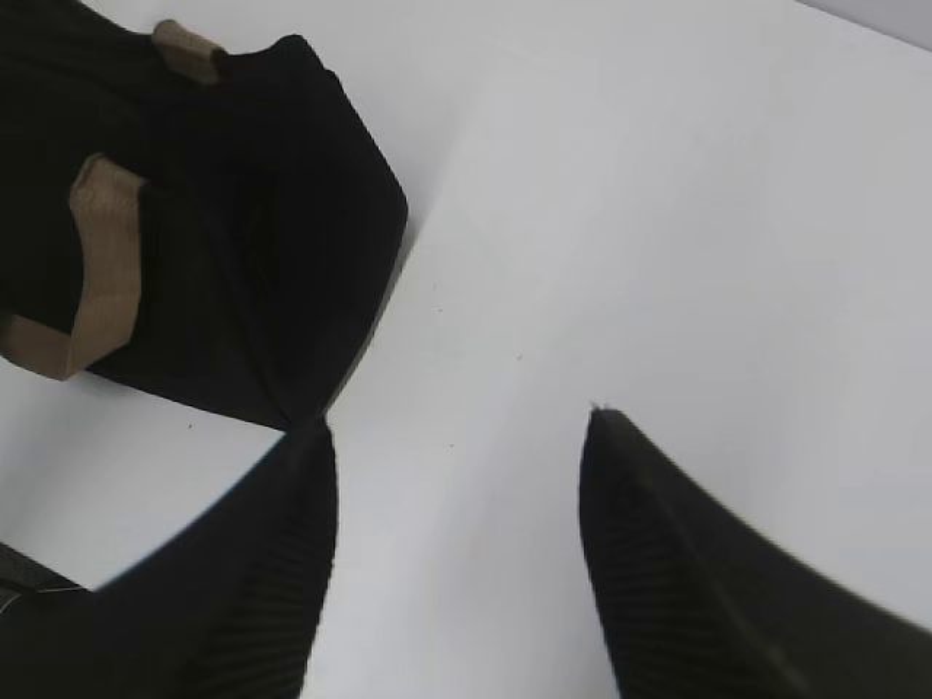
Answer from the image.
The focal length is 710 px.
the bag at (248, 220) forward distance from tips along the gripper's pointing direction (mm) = 188
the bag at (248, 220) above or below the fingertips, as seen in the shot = above
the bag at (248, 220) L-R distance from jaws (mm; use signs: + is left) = +84
